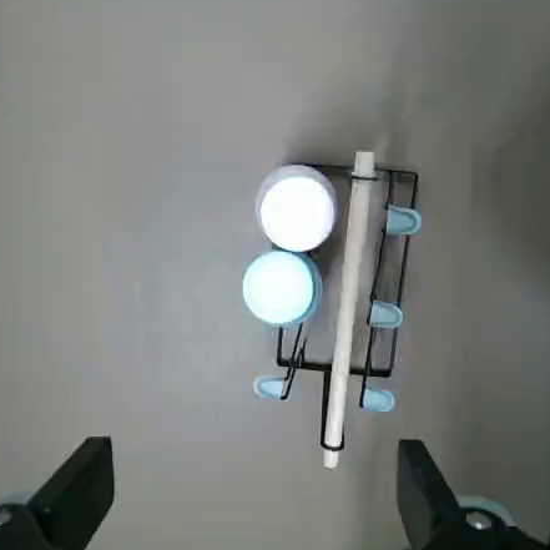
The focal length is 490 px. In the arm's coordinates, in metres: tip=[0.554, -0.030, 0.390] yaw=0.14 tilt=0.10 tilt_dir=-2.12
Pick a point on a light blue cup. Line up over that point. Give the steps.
Light blue cup: pixel (283, 282)
Where the gripper would land: (297, 293)
Error right in the image ≈ -0.011 m
Error up in the image ≈ 0.009 m
Image right, in the arm's axes = (cos(yaw), sin(yaw)) = (cos(0.14), sin(0.14)) = (0.990, 0.140)
Image up, in the arm's axes = (-sin(yaw), cos(yaw)) = (-0.140, 0.990)
Move = error right * image right + error up * image up = -0.011 * (0.990, 0.140) + 0.009 * (-0.140, 0.990) = (-0.012, 0.007) m
Goal = tip + move = (0.554, -0.030) + (-0.012, 0.007) = (0.542, -0.023) m
Length of the move = sqrt((-0.012)^2 + 0.007^2) = 0.014 m
Lined up to begin with (within 0.02 m)? 0.014 < 0.02, so yes
